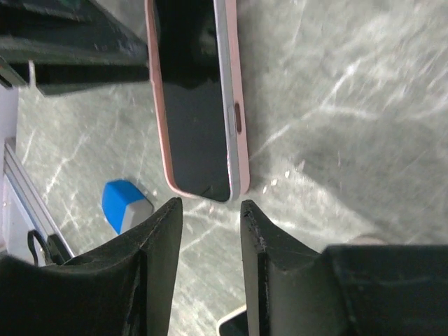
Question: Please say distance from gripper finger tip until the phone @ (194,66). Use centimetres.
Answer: 9.5

